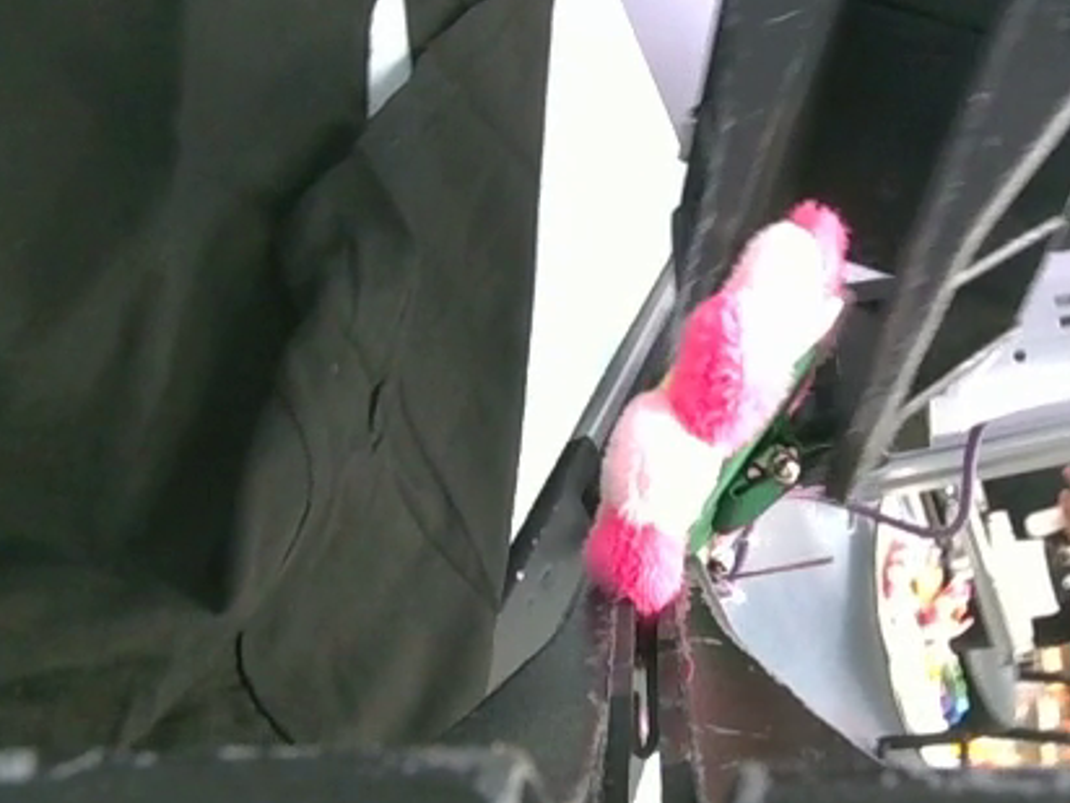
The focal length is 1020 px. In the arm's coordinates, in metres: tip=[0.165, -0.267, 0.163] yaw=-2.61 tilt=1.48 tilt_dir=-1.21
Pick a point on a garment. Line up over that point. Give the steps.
Garment: pixel (172, 323)
Where the gripper would land: (71, 688)
Error right in the picture ≈ 0.011 m
Error up in the picture ≈ 0.102 m
Picture right, in the arm's axes = (cos(yaw), sin(yaw)) = (cos(-2.61), sin(-2.61)) = (-0.862, -0.507)
Picture up, in the arm's axes = (-sin(yaw), cos(yaw)) = (0.507, -0.862)
Move = error right · picture right + error up · picture up = 0.011 · (-0.862, -0.507) + 0.102 · (0.507, -0.862) = (0.042, -0.094) m
Target = tip + move = (0.165, -0.267) + (0.042, -0.094) = (0.207, -0.361) m
Distance to move = √(0.042² + (-0.094)²) = 0.103 m
Already lined up (within 0.02 m)? 0.103 ≥ 0.02, so no
